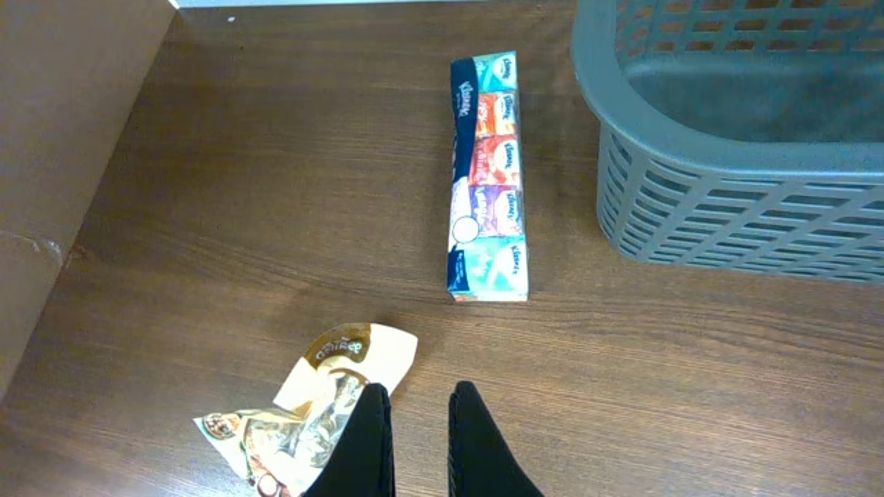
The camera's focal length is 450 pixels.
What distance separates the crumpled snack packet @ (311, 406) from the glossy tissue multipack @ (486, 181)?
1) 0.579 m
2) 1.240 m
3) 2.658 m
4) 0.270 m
4
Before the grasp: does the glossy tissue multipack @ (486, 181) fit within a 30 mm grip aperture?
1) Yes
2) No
2
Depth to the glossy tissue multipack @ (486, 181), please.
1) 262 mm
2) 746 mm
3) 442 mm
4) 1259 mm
3
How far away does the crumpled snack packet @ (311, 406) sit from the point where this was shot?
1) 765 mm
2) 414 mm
2
